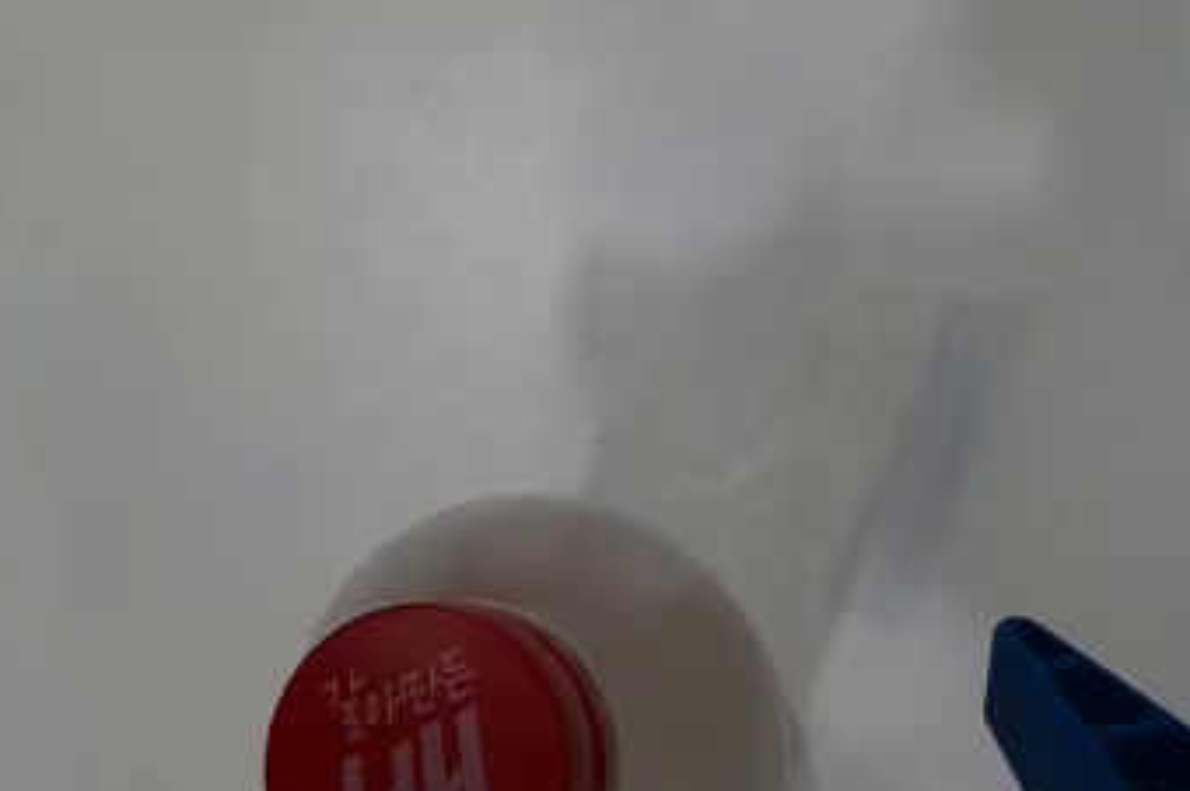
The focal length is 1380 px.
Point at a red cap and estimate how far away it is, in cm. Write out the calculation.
Pixel: (404, 771)
Edges: (267, 771), (610, 771)
Size in the image = 610 - 267 = 343 px
True size ≈ 3.4 cm
Depth = focal length × true size / size in the image = 1380 × 3.4 / 343 = 13.7 cm
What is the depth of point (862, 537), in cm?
32.4
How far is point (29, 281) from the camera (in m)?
0.39
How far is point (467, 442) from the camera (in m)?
0.35
